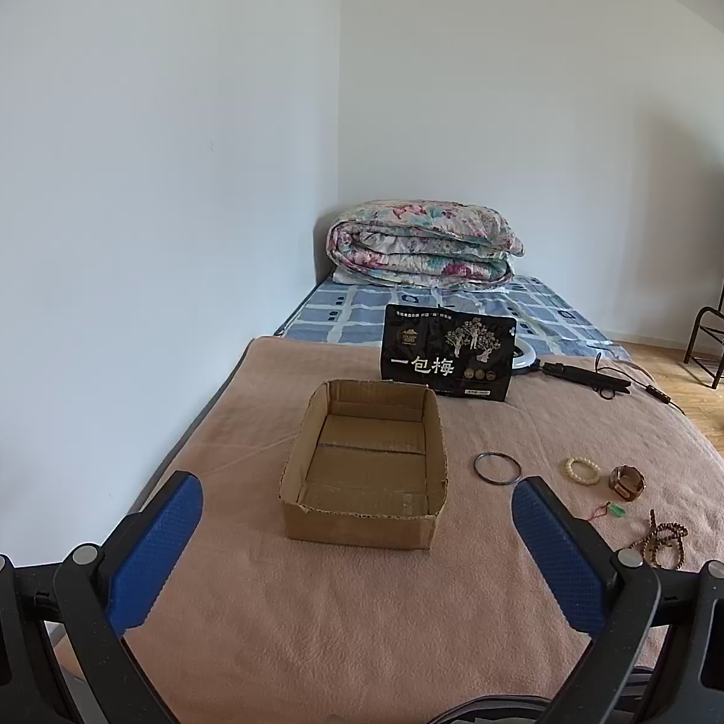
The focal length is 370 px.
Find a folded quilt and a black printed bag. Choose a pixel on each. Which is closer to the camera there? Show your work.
Folded quilt: at (423, 244), depth ≈ 130.9 cm
Black printed bag: at (447, 361), depth ≈ 64.3 cm
Depths: 64.3 < 130.9
Closer to the camera: black printed bag
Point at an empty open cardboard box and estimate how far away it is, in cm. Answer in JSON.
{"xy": [365, 472], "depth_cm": 47.5}
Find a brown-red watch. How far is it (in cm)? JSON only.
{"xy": [627, 482], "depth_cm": 42.6}
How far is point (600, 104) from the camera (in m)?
1.244
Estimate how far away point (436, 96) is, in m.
1.392
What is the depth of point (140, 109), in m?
0.319
